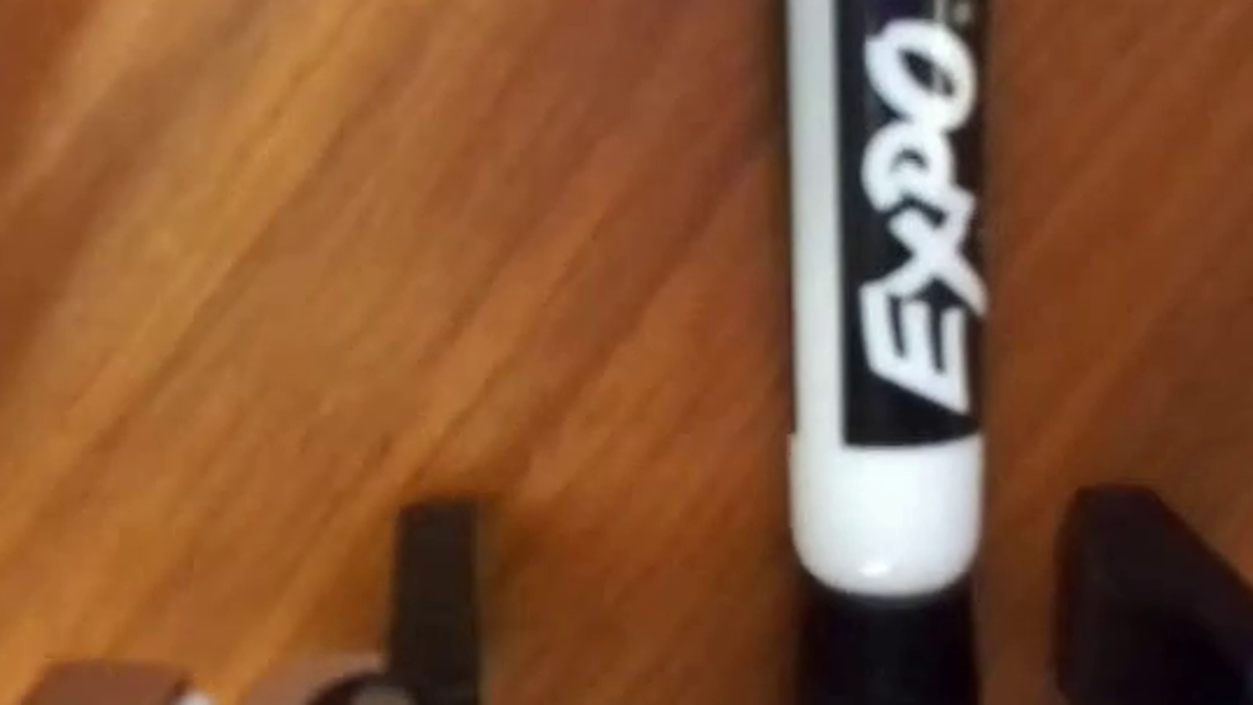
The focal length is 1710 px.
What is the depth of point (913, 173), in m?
0.144
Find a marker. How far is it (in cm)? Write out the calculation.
Position in the image: (892, 505)
Opposite edges: (792, 210), (981, 210)
Size in pixels = 981 − 792 = 189 px
Physical size ≈ 1.6 cm
Depth = focal length × physical size ÷ size in pixels = 1710 × 1.6 ÷ 189 = 14.5 cm
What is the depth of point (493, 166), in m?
0.156
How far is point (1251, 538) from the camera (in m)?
0.161
